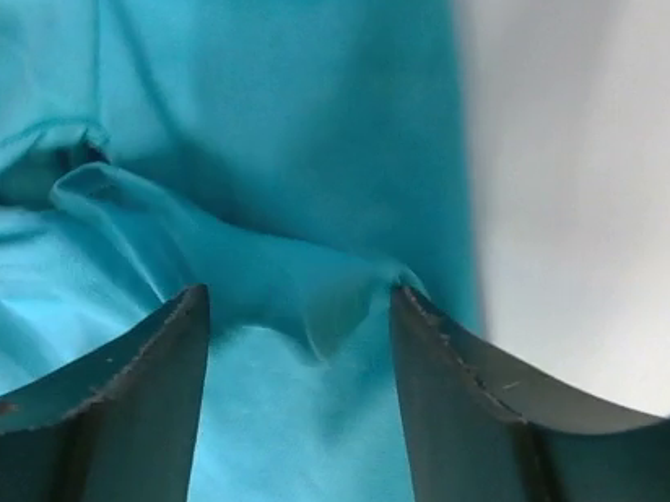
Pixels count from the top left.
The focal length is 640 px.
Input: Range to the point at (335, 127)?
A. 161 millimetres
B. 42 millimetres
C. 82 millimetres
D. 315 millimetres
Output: A
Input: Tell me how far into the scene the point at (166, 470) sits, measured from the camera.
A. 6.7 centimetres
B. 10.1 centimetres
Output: B
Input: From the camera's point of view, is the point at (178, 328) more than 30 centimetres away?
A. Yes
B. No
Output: B
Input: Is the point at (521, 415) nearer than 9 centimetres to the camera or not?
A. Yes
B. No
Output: A
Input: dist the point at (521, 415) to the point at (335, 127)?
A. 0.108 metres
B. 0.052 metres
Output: A
